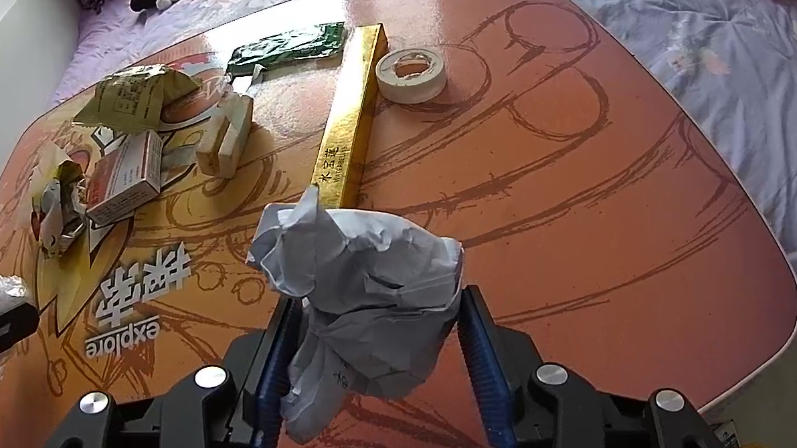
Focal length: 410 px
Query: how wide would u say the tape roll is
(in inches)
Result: around 1.4in
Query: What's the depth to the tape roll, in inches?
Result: around 8.6in
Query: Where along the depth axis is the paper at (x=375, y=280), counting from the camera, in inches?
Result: around 3.7in
